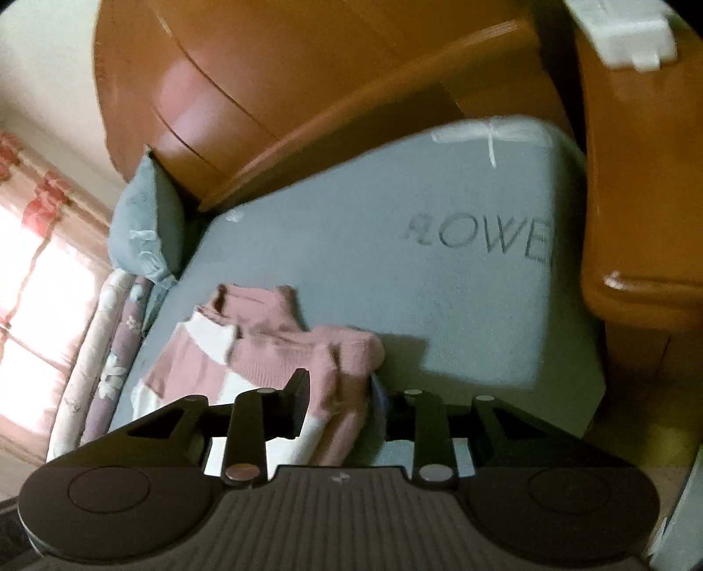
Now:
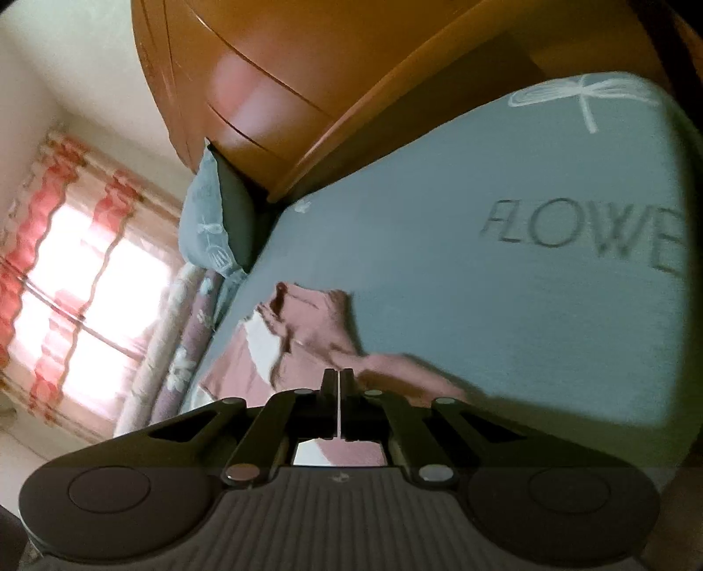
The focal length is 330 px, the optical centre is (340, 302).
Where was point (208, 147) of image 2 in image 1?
[147, 154]
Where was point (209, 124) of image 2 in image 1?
[152, 131]
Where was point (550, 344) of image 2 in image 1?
[454, 310]
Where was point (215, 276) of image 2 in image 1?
[145, 282]
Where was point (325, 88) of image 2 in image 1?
[273, 109]
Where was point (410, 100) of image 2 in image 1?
[347, 127]
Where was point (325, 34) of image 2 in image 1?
[282, 63]
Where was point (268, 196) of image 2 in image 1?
[200, 205]
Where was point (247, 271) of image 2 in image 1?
[177, 277]
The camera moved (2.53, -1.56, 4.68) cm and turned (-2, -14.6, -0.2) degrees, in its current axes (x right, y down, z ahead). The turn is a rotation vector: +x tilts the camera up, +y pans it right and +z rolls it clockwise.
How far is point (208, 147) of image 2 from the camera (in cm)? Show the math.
Same point in image 1: (147, 154)
Lens distortion: too large to triangulate
Estimated depth ~ 73.9 cm
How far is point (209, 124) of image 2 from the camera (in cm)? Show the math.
Same point in image 1: (152, 131)
Lens distortion: too large to triangulate
Estimated depth ~ 64.1 cm
